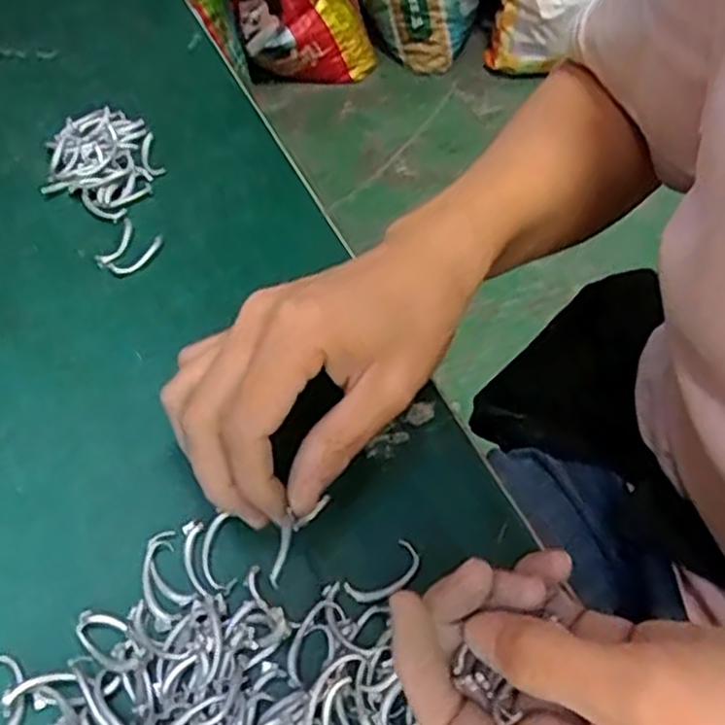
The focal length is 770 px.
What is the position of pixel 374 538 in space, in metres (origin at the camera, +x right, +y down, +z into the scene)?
(0.005, 0.067, 0.292)

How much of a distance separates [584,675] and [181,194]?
1.000 feet

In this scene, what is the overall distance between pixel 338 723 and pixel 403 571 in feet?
0.183

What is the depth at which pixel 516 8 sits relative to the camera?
1.582 metres

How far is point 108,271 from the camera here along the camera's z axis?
0.368 m

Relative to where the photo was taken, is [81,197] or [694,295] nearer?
[694,295]

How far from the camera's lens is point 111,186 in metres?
0.390

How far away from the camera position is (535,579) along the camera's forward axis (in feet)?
0.719

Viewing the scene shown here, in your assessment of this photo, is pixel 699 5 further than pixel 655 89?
No

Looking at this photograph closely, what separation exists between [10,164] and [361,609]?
323 mm

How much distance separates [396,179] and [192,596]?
1.310 meters

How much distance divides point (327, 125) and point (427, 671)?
1.472 metres

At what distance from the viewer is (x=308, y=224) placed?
390 mm

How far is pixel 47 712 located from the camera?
259mm

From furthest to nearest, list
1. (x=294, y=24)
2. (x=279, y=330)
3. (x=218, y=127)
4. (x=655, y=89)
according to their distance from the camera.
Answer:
(x=294, y=24), (x=218, y=127), (x=655, y=89), (x=279, y=330)

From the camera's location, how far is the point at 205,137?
16.62 inches

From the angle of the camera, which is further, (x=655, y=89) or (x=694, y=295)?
(x=655, y=89)

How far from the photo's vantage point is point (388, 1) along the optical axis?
1.633 meters

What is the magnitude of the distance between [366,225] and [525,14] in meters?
0.576

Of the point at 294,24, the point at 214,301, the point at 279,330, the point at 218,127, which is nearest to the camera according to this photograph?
the point at 279,330

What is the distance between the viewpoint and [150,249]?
0.373 meters

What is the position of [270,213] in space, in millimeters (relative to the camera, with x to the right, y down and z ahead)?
(-47, -77, 397)

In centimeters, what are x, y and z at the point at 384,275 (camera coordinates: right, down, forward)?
(0.8, -3.0, 26.8)
